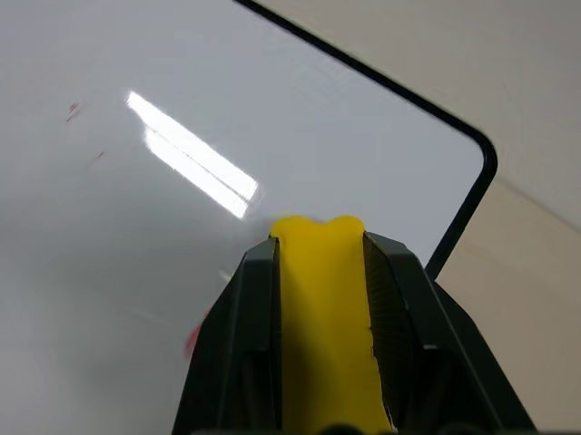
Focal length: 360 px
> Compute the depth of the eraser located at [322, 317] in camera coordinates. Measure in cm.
9.3
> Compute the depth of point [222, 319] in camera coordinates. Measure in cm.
6.7
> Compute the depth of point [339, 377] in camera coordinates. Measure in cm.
8.6
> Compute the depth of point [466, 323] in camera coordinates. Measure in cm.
6.6
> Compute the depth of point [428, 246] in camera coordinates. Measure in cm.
13.3
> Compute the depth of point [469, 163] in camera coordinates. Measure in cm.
14.2
